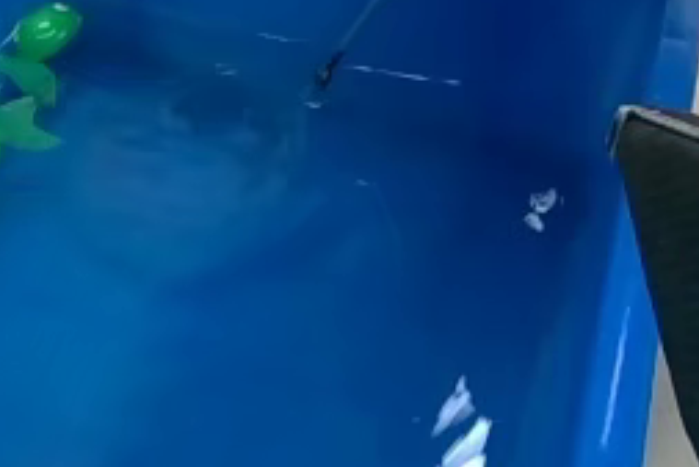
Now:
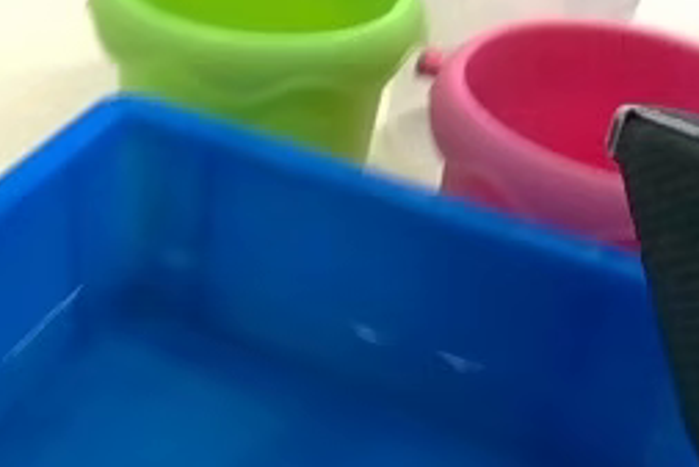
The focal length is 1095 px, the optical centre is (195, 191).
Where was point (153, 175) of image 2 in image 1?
out of view
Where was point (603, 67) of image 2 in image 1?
out of view
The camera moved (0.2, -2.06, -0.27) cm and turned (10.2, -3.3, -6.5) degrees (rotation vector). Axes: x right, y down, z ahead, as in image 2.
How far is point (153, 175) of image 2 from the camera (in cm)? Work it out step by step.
Match in image 1: out of view, so can't triangulate
Depth by eye ≈ 31.7 cm
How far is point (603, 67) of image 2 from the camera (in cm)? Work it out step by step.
Match in image 1: out of view, so can't triangulate
Depth by eye ≈ 36.3 cm
